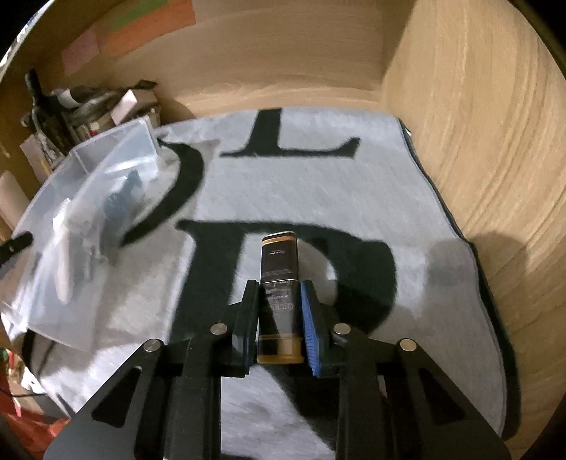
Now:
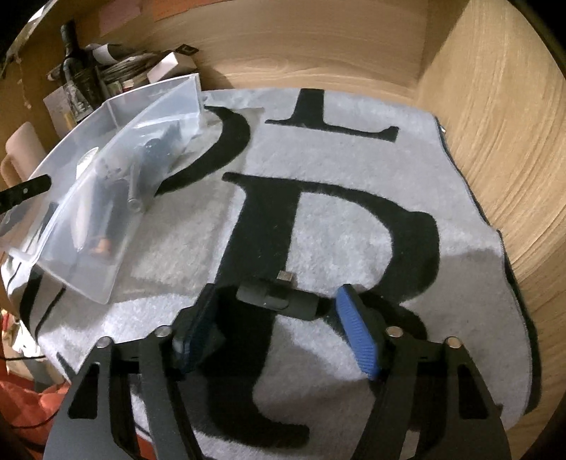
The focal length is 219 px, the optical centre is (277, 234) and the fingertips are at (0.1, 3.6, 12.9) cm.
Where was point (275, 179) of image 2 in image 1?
[221, 223]
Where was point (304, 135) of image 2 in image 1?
[255, 166]
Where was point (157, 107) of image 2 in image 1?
[117, 153]
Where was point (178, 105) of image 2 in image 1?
[135, 150]
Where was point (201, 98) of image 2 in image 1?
[157, 139]
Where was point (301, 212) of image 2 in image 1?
[244, 258]
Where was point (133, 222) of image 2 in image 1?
[102, 277]
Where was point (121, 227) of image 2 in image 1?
[94, 281]
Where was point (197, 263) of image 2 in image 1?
[153, 315]
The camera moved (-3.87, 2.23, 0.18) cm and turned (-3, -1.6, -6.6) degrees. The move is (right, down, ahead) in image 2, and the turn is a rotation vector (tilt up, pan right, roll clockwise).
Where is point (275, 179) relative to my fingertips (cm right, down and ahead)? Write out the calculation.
Match in image 1: (221, 223)
Lens distortion: small
With the camera's turn undone = (221, 223) rotated by (3, 1.6, 6.6) degrees = (229, 206)
Disparity in x = 229 - 275 = -46 px
Pixels from centre = 229 - 277 = -48 px
Depth = (focal length × move right - pixels from centre × move ahead) / disparity = (219 × (-3.87) - (-48) × 0.18) / (-46) = (-847.53 - (-8.64)) / (-46) = -838.89 / (-46) = 18.2 cm
Right of the camera = (x - centre x) × depth / focal length = (275 - 277) × 18.2 / 219 = -0.2 cm
Down from the camera = (y - centre y) × depth / focal length = (179 - 234) × 18.2 / 219 = -4.6 cm
Offset = (right, down, depth) - fingertips = (-0.2, -4.6, 18.2) - (0.1, 3.6, 12.9) = (-0.3, -8.2, 5.3) cm
Between the fingers? no
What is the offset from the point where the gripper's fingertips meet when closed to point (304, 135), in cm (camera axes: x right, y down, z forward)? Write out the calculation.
Match in image 1: (255, 166)
Lens distortion: too large to triangulate
Depth by eye ≈ 22.8 cm
Right of the camera ≈ 3.1 cm
Down from the camera ≈ -11.2 cm
Offset = (right, down, depth) - fingertips = (3.1, -11.2, 22.8) - (0.1, 3.6, 12.9) = (3.0, -14.8, 9.9) cm
Between the fingers? no
